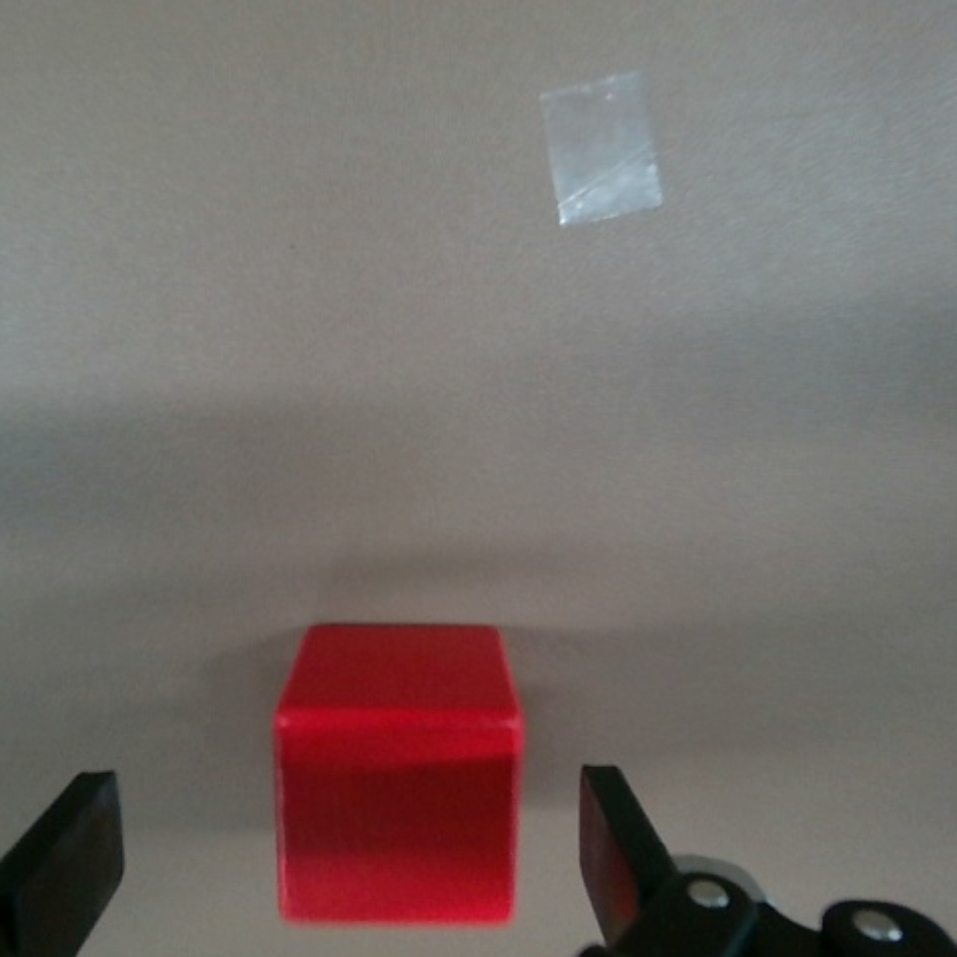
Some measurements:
Prompt: From the wrist cam's point of view, where is the red block @ (x=398, y=771) relative to the gripper's aim, horizontally and vertically? A rough figure will do.
Response: right 1 cm and up 1 cm

